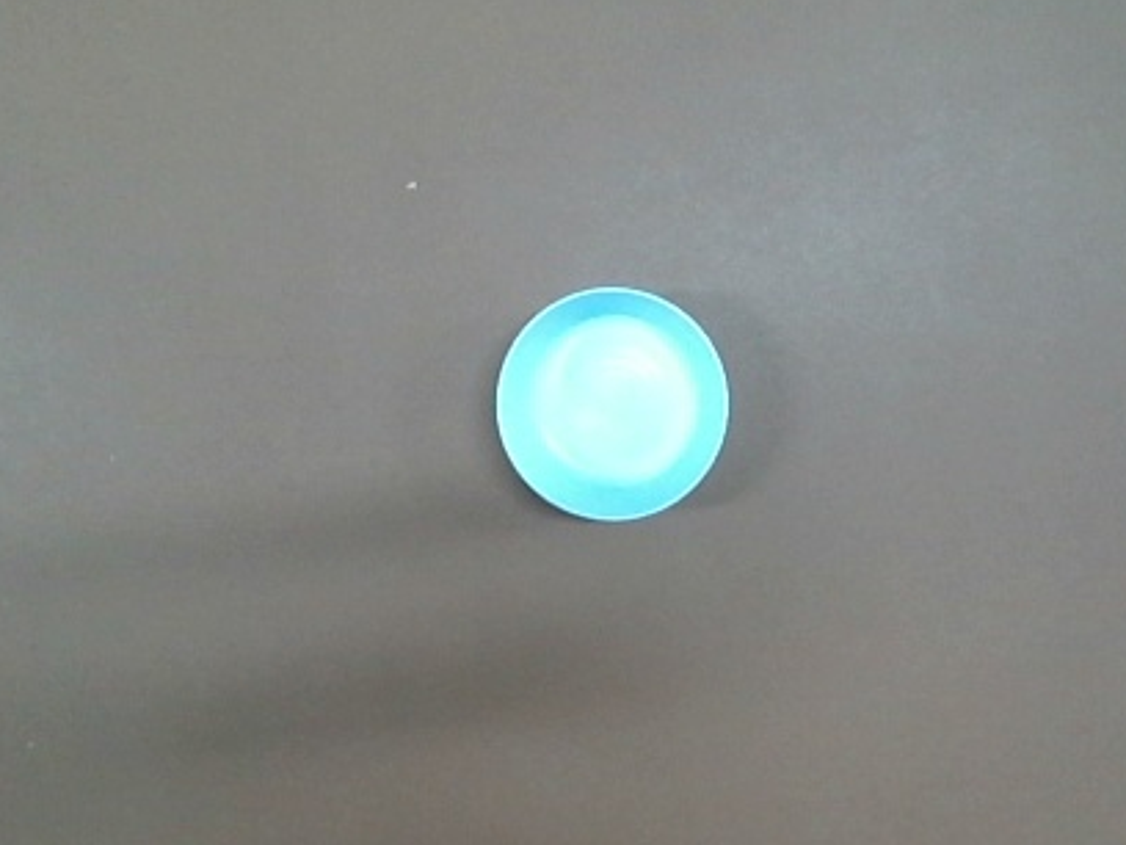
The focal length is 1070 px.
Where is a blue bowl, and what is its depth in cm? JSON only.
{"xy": [614, 382], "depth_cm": 58.7}
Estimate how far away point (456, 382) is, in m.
0.59
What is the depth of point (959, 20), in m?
0.56
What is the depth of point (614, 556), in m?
0.61
